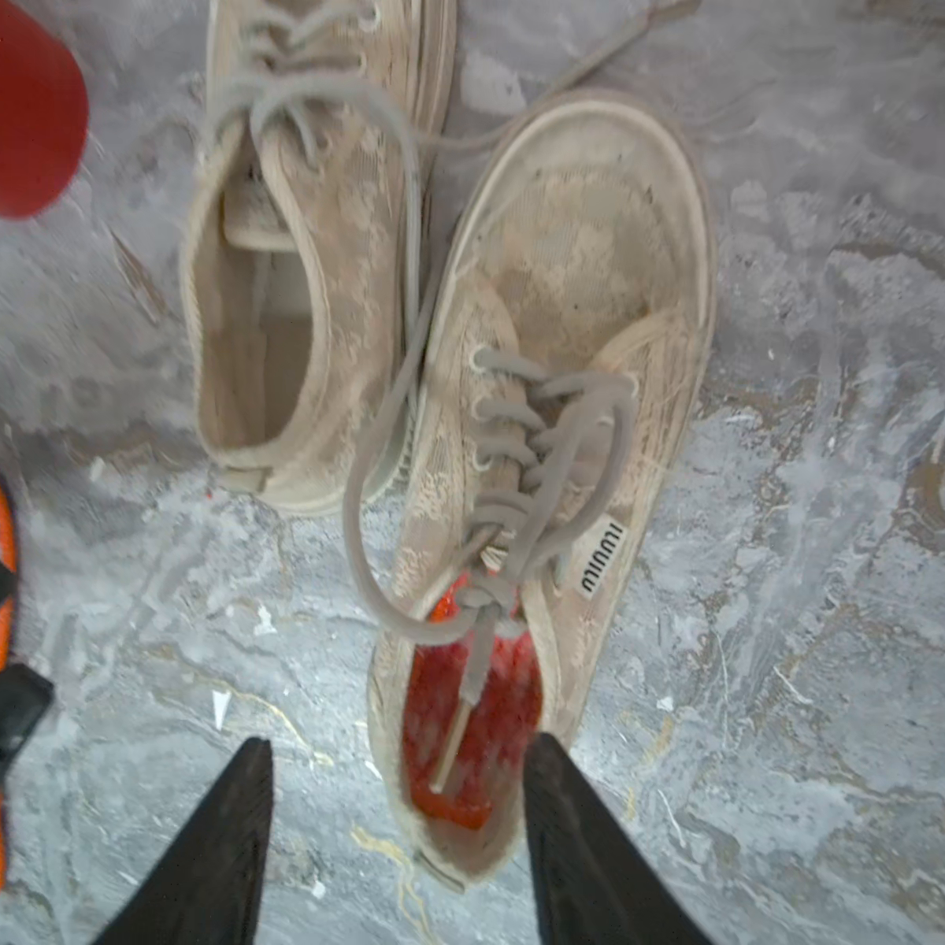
- In 3D, how far are the fingertips from the orange-red insole at (486,711) in m? No need to be exact.
- ~0.08 m
